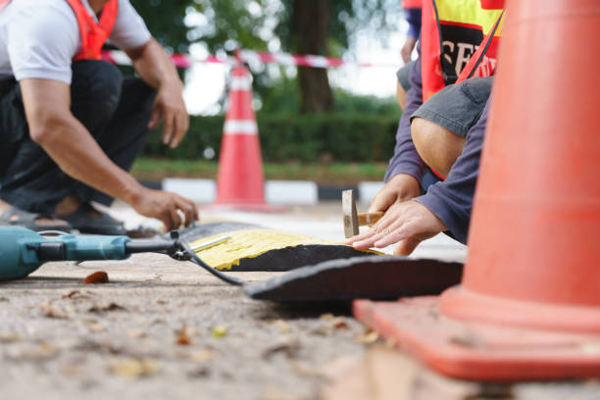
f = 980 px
5 feet: is the hammer at (356, 217) farther than that from the camera?

yes

How far does the camera sit from the large orange traffic cone at (240, 149), in feet?

~14.7 feet

Quick one: depth of the black cable at (210, 268), in feet?

~7.2 feet

